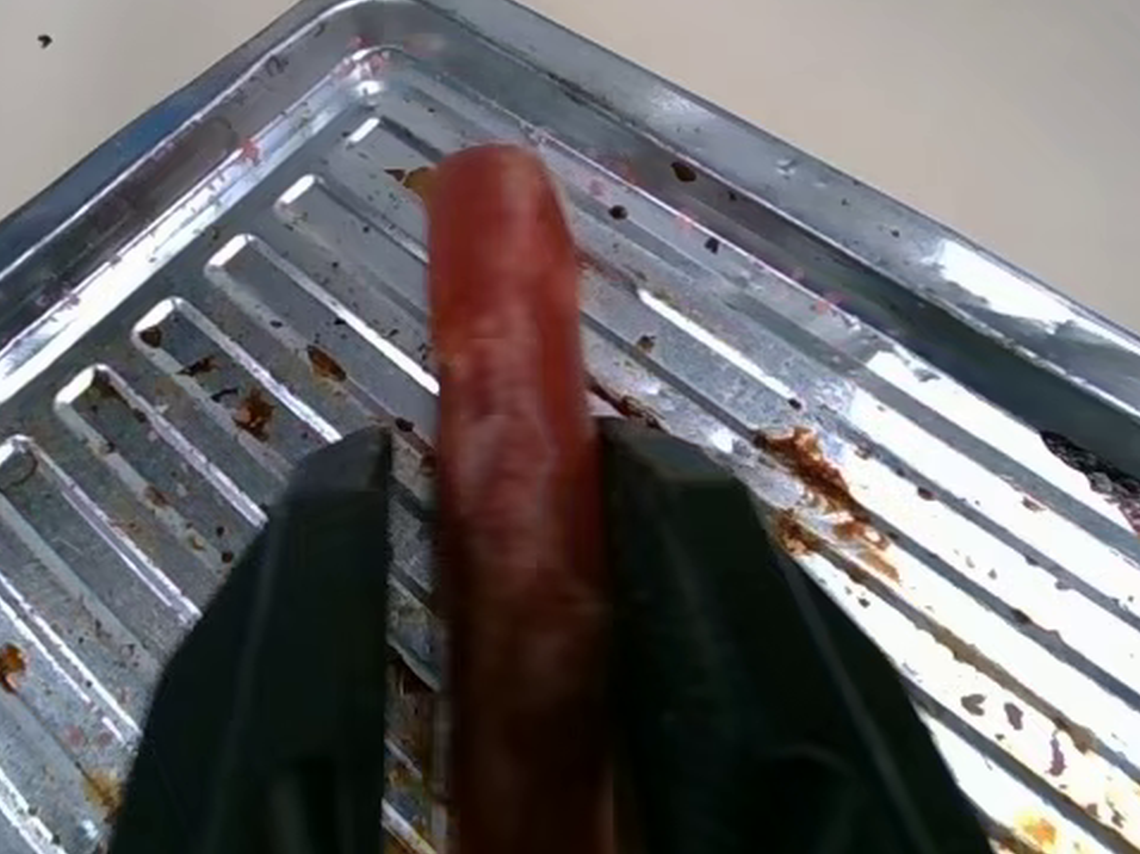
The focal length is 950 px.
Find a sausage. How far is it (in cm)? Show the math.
Pixel: (521, 530)
Endpoints: (439, 550), (601, 545)
Apparent size = √((601 − 439)² + (550 − 545)²) = 162 px
True size ≈ 1.5 cm
Depth = focal length × true size ÷ apparent size = 950 × 1.5 ÷ 162 = 8.8 cm
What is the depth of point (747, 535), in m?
0.073
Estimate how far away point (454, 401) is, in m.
0.097
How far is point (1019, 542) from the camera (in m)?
0.098
